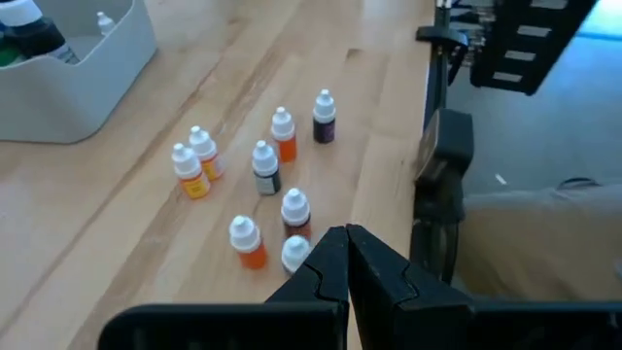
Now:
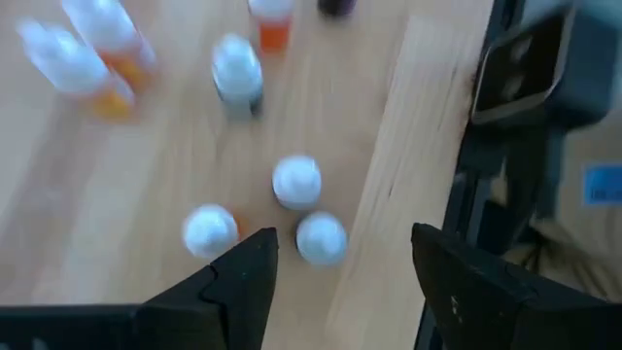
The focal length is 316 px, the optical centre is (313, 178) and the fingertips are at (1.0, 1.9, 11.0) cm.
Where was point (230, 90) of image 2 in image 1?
[260, 168]
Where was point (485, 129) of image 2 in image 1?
[424, 184]
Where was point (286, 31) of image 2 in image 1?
[294, 149]
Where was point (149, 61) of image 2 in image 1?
[219, 167]
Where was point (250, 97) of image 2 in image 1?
[271, 173]
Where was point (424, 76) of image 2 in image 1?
[382, 165]
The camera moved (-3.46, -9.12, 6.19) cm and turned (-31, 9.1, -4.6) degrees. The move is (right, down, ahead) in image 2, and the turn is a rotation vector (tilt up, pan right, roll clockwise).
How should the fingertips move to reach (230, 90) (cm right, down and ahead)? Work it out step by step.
Match in image 1: (260, 168)
Lens distortion: small
Without the rotation = (260, 168) rotated by (31, -9.1, 4.6) degrees = (198, -40)
Shift in y = -40 - 90 = -130 px
Pixels from centre = -40 - 178 = -218 px
Depth = (focal length * move down - pixels from centre * move ahead) / shift = (316 * (-9.12) - (-218) * 6.19) / (-130) = (-2881.92 - (-1349.42)) / (-130) = -1532.5 / (-130) = 11.8 cm
Right of the camera = (x - centre x) * depth / focal length = (230 - 313) * 11.8 / 316 = -3.1 cm
Down from the camera = (y - centre y) * depth / focal length = (90 - 178) * 11.8 / 316 = -3.3 cm
Offset = (right, down, depth) - fingertips = (-3.1, -3.3, 11.8) - (1.0, 1.9, 11.0) = (-4.1, -5.2, 0.8) cm
Between the fingers? no
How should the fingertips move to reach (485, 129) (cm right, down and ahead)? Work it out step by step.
Match in image 1: (424, 184)
Lens distortion: small
Without the rotation = (424, 184) rotated by (31, -9.1, 4.6) degrees = (387, 9)
Shift in y = 9 - 129 = -120 px
Pixels from centre = 9 - 178 = -169 px
Depth = (focal length * move down - pixels from centre * move ahead) / shift = (316 * (-9.12) - (-169) * 6.19) / (-120) = (-2881.92 - (-1046.11)) / (-120) = -1835.81 / (-120) = 15.3 cm
Right of the camera = (x - centre x) * depth / focal length = (485 - 313) * 15.3 / 316 = 8.3 cm
Down from the camera = (y - centre y) * depth / focal length = (129 - 178) * 15.3 / 316 = -2.4 cm
Offset = (right, down, depth) - fingertips = (8.3, -2.4, 15.3) - (1.0, 1.9, 11.0) = (7.3, -4.3, 4.3) cm
Between the fingers? no
